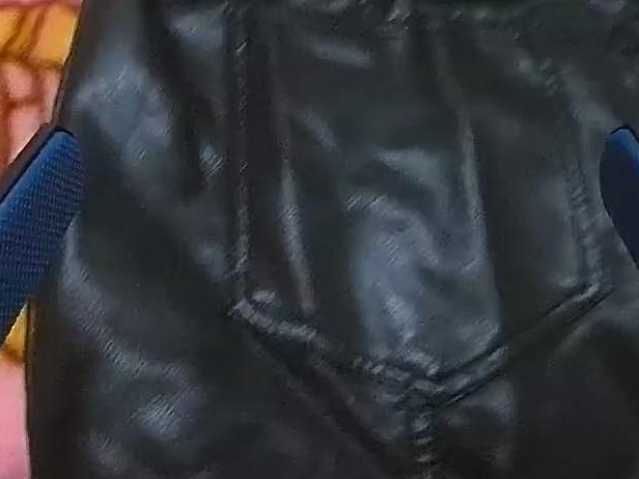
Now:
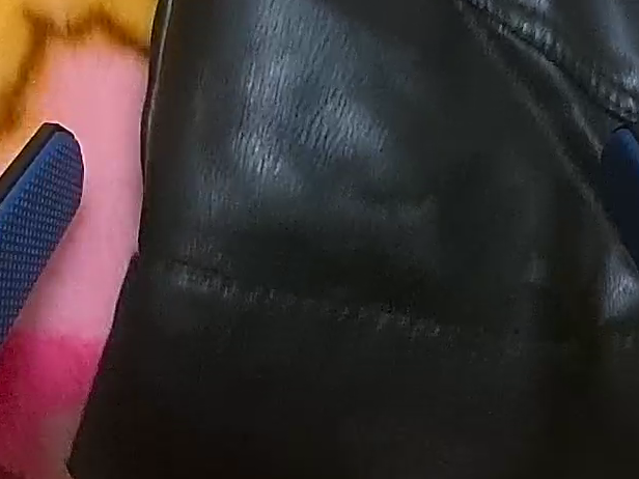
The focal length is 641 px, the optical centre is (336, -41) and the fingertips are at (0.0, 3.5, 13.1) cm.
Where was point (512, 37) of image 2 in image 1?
[282, 342]
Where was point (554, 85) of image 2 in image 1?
[321, 372]
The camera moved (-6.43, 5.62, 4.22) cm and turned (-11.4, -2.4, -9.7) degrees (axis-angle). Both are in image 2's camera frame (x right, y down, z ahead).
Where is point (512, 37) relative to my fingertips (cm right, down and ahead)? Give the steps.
In image 1: (282, 342)
Lens distortion: too large to triangulate
Depth by eye ≈ 14.0 cm
Right of the camera ≈ 4.0 cm
Down from the camera ≈ 1.8 cm
Offset = (right, down, depth) - fingertips = (4.0, 1.8, 14.0) - (0.0, 3.5, 13.1) = (4.0, -1.7, 0.9) cm
Between the fingers? maybe
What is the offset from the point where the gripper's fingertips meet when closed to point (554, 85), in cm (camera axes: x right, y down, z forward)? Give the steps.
In image 1: (321, 372)
Lens distortion: too large to triangulate
Depth by eye ≈ 13.7 cm
Right of the camera ≈ 4.9 cm
Down from the camera ≈ 2.9 cm
Offset = (right, down, depth) - fingertips = (4.9, 2.9, 13.7) - (0.0, 3.5, 13.1) = (4.9, -0.6, 0.6) cm
Between the fingers? maybe
